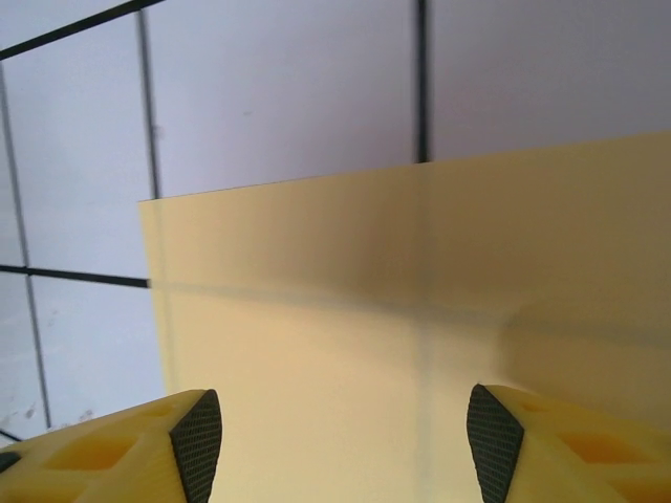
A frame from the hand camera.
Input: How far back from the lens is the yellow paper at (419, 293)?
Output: 10.9cm.
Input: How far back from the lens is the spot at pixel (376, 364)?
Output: 11.8cm.
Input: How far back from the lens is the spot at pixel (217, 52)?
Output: 12.9cm.
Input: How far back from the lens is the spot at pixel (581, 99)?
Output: 8.6cm.
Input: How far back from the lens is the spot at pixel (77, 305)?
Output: 18.7cm.
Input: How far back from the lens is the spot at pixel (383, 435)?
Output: 12.1cm.
